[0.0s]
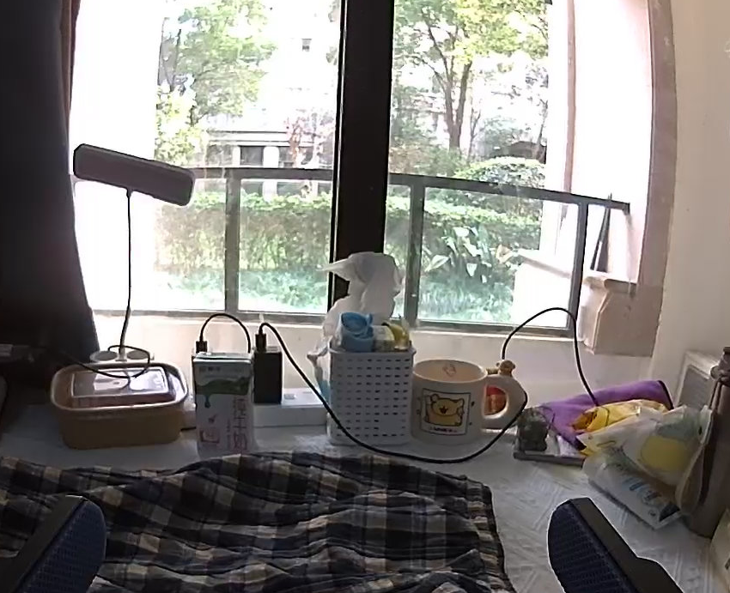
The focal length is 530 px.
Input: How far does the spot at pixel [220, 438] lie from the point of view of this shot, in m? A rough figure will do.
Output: 0.56 m
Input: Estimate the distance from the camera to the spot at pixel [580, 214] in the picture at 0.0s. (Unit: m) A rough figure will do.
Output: 2.13 m
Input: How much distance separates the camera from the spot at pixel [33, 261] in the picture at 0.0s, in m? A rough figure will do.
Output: 0.59 m
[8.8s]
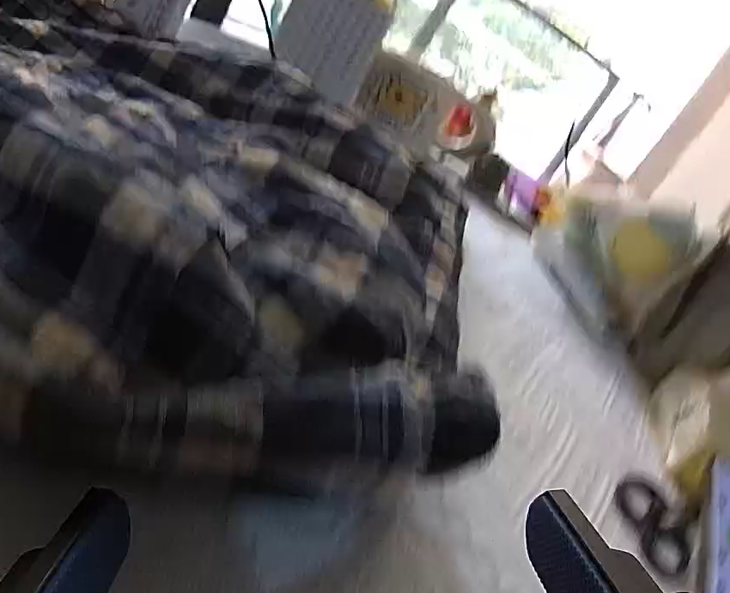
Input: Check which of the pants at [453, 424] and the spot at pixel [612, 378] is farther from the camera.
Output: The spot at pixel [612, 378]
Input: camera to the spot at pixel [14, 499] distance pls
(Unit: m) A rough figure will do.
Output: 0.10 m
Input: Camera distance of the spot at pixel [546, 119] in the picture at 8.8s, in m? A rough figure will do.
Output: 2.02 m
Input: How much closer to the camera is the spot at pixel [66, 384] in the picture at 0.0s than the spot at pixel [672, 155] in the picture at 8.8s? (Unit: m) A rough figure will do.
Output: 1.31 m
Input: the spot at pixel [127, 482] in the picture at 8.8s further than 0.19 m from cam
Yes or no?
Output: No
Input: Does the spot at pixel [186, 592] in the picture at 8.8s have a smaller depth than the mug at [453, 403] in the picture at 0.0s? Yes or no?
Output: Yes
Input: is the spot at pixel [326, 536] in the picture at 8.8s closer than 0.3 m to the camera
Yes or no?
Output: Yes
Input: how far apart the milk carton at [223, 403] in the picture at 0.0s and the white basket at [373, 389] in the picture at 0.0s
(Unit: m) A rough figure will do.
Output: 0.17 m
